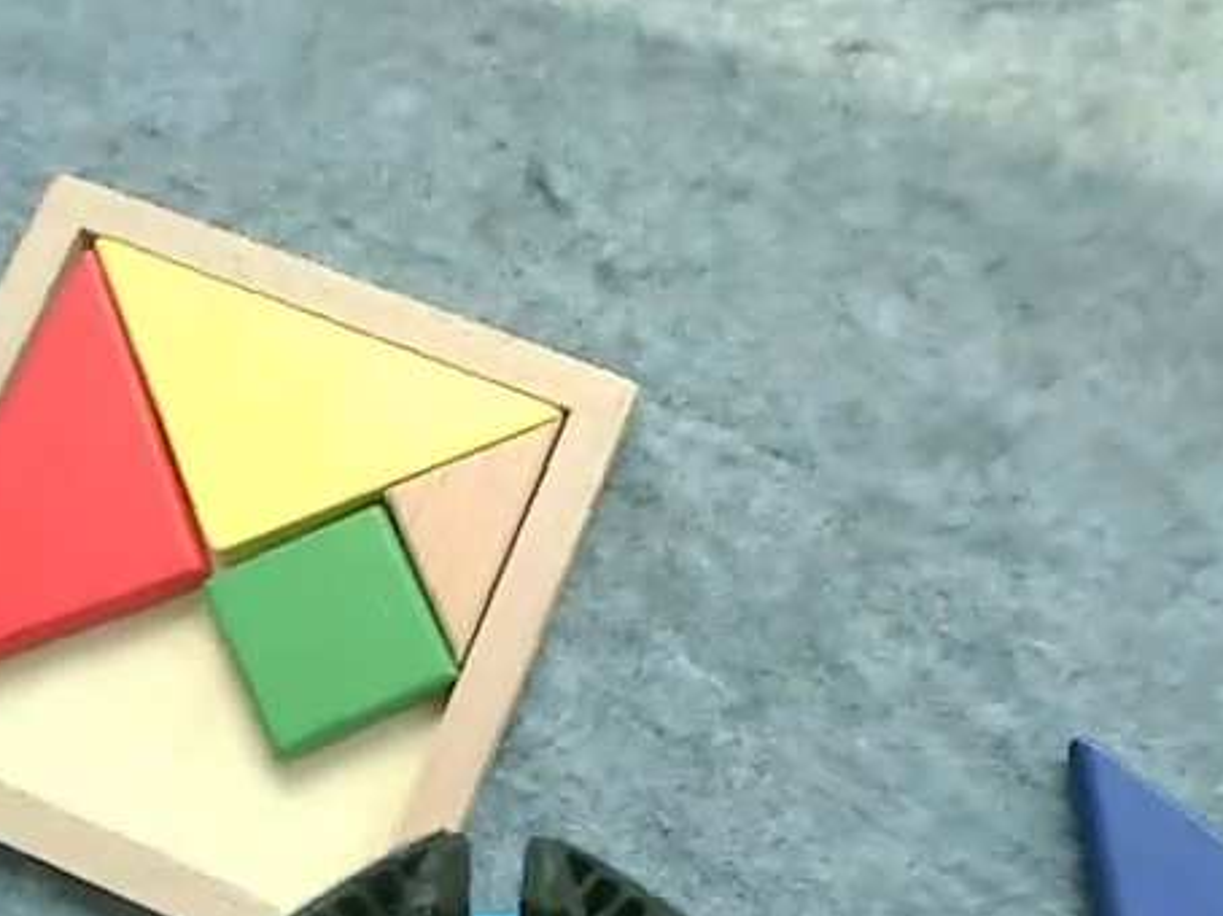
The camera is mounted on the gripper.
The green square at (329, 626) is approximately 35 mm in width.
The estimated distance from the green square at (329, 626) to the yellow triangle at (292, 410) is 41 mm.
